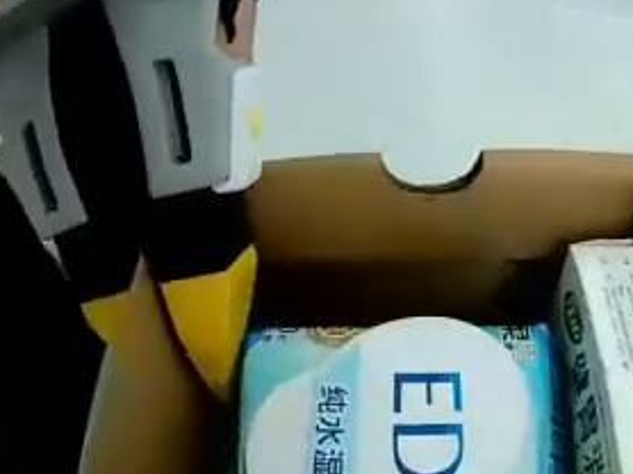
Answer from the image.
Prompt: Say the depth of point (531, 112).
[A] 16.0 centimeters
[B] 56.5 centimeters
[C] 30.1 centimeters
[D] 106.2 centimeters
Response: C

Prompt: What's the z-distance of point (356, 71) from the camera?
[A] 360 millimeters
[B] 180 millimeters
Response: A

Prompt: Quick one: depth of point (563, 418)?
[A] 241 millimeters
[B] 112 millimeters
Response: B

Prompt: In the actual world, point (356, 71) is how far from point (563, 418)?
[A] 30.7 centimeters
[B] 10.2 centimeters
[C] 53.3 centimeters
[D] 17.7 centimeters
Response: A

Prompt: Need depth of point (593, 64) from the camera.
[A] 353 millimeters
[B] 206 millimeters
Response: A

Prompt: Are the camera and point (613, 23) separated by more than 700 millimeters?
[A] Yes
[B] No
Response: B

